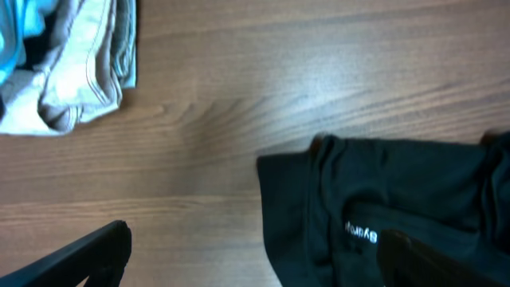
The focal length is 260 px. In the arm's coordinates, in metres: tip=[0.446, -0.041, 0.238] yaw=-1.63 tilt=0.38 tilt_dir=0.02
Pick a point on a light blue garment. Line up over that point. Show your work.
Light blue garment: pixel (24, 13)
Where the gripper would land: (261, 155)
Error right in the picture ≈ -0.183 m
Error up in the picture ≈ 0.125 m
Picture right, in the arm's axes = (cos(yaw), sin(yaw)) = (cos(-1.63), sin(-1.63)) = (-0.059, -0.998)
Picture up, in the arm's axes = (-sin(yaw), cos(yaw)) = (0.998, -0.059)
Move = error right * picture right + error up * picture up = -0.183 * (-0.059, -0.998) + 0.125 * (0.998, -0.059) = (0.136, 0.175) m
Goal = tip + move = (0.446, -0.041) + (0.136, 0.175) = (0.582, 0.134) m
Distance to move = sqrt(0.136^2 + 0.175^2) = 0.222 m
Lined up before moving (within 0.02 m)? 0.222 >= 0.02, so no
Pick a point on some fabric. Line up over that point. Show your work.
Fabric: pixel (356, 187)
Where the gripper would land: (261, 155)
Error right in the picture ≈ 0.109 m
Error up in the picture ≈ -0.031 m
Picture right, in the arm's axes = (cos(yaw), sin(yaw)) = (cos(-1.63), sin(-1.63)) = (-0.059, -0.998)
Picture up, in the arm's axes = (-sin(yaw), cos(yaw)) = (0.998, -0.059)
Move = error right * picture right + error up * picture up = 0.109 * (-0.059, -0.998) + (-0.031) * (0.998, -0.059) = (-0.037, -0.107) m
Goal = tip + move = (0.446, -0.041) + (-0.037, -0.107) = (0.409, -0.148) m
Distance to move = sqrt((-0.037)^2 + (-0.107)^2) = 0.113 m
Lined up before moving (within 0.02 m)? 0.113 >= 0.02, so no
